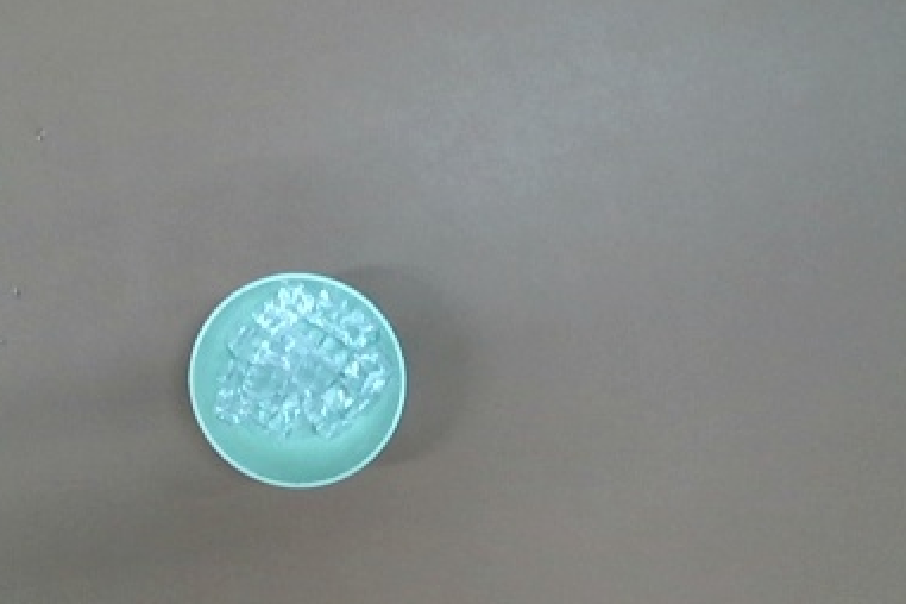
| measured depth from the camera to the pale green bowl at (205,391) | 58.3 cm. |
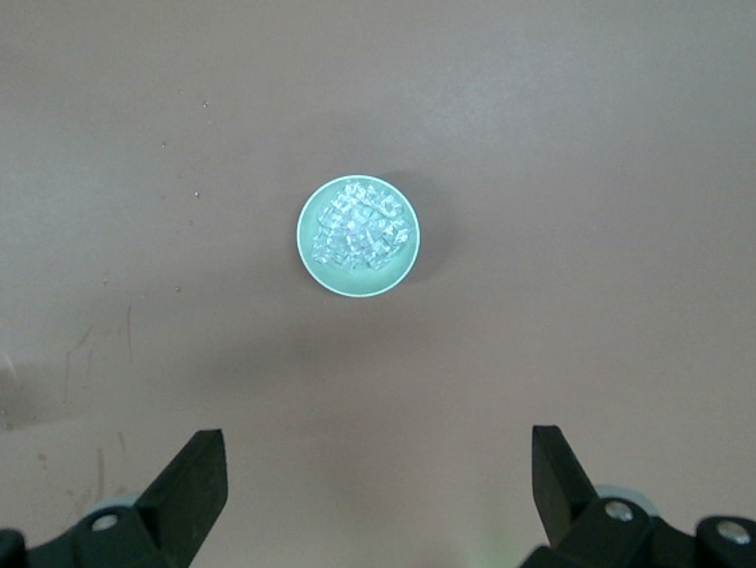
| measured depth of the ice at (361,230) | 59.2 cm. |
